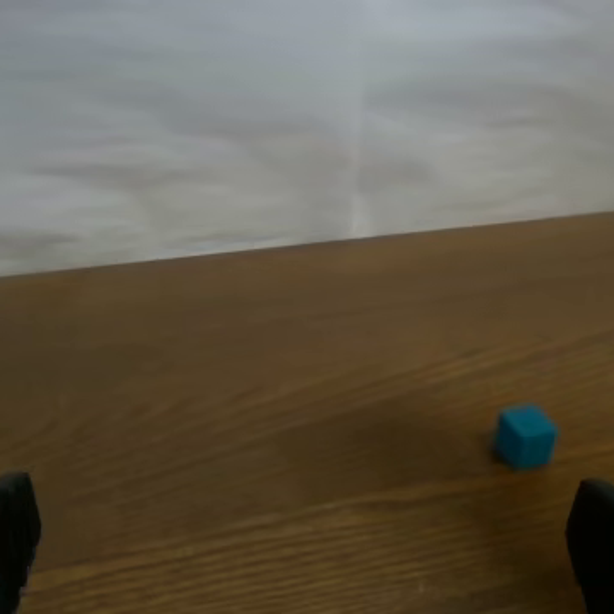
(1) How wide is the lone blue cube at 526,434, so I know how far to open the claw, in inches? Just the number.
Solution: 1.5
